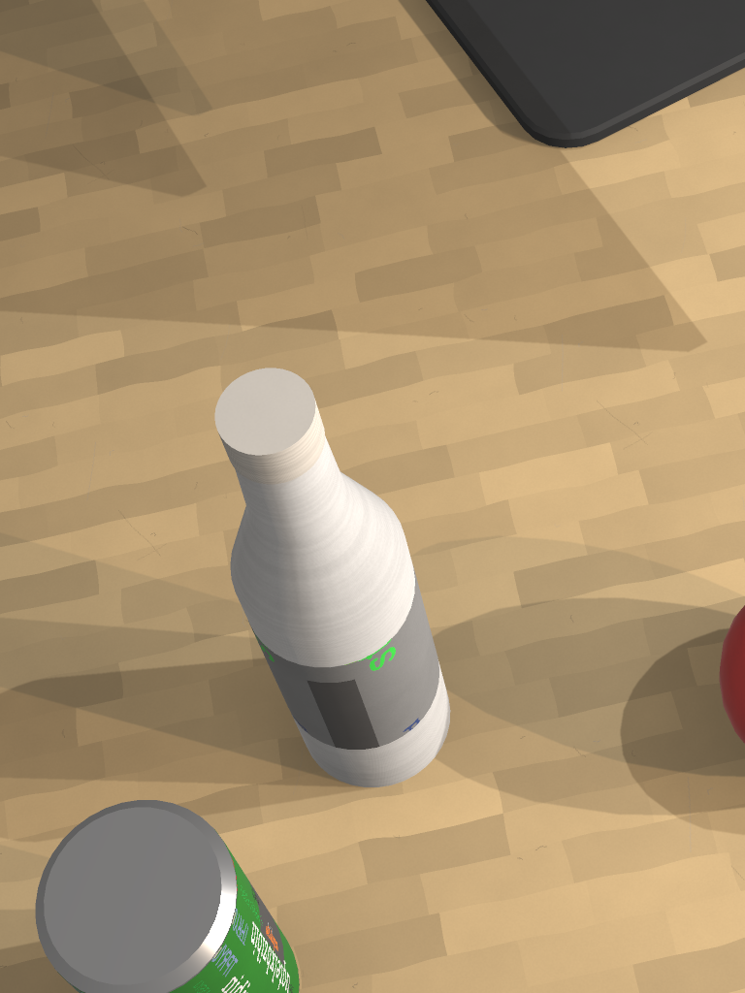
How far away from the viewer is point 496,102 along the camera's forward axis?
889 millimetres

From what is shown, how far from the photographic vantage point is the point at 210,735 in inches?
29.44

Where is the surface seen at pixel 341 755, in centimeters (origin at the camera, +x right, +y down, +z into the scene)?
(-1.2, 9.8, 70.1)

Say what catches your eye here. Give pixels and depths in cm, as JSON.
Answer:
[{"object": "bottle", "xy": [330, 591], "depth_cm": 59.5}]

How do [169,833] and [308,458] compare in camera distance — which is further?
[169,833]

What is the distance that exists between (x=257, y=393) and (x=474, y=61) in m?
0.40

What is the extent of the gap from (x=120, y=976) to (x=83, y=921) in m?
0.02

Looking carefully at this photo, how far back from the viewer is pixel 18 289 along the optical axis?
87.4 centimetres

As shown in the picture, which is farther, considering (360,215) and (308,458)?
(360,215)

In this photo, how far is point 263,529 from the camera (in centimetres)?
58.0

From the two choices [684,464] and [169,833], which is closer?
[169,833]

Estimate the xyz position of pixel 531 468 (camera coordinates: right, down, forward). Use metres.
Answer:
(0.067, -0.012, 0.787)

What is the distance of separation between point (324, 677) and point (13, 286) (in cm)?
32.7

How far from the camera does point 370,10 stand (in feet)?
3.05

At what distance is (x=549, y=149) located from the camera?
870mm

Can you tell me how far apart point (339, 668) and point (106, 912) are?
0.364 feet

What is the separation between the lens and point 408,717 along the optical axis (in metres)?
0.68

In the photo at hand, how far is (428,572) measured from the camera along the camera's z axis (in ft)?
2.53
